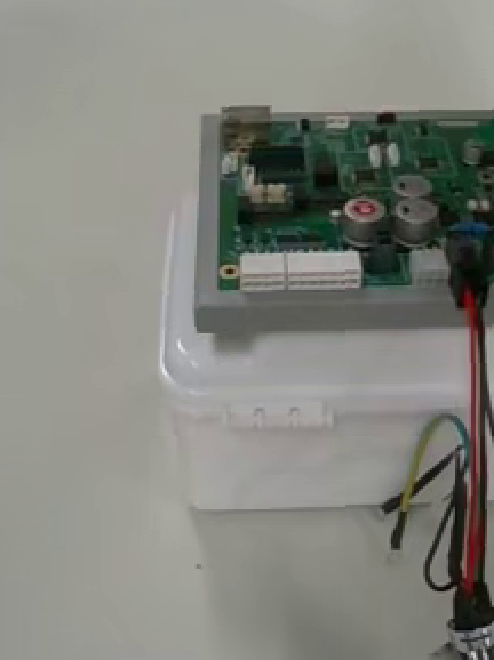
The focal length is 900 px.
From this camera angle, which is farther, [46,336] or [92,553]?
[46,336]

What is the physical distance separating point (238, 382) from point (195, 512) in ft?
0.359

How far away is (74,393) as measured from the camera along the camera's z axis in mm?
548

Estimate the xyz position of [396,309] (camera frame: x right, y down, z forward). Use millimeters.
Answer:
(63, -9, 375)

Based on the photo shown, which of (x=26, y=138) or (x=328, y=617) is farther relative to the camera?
(x=26, y=138)

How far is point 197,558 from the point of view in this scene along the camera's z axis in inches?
18.11

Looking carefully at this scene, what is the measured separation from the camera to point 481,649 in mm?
346

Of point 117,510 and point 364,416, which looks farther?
point 117,510

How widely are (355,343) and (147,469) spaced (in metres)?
0.162

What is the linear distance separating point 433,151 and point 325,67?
441mm

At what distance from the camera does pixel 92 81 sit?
84.7 cm

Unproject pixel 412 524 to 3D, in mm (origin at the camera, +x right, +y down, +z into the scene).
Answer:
(87, 102, 472)

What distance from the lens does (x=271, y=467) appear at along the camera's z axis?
448 mm

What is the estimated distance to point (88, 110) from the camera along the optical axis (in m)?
0.805

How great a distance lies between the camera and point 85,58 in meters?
0.886

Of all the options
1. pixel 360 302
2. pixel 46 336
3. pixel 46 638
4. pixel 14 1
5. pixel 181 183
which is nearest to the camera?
pixel 360 302

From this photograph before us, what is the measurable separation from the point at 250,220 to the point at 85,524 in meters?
0.183

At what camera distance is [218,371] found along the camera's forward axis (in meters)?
0.407

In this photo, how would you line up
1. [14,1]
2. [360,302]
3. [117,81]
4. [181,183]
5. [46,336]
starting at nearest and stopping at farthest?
[360,302] < [46,336] < [181,183] < [117,81] < [14,1]

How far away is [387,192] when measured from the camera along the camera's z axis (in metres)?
0.430

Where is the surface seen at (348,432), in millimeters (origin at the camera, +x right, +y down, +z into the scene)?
(49, 49, 430)

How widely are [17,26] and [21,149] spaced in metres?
0.260

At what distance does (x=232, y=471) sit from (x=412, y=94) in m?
0.500
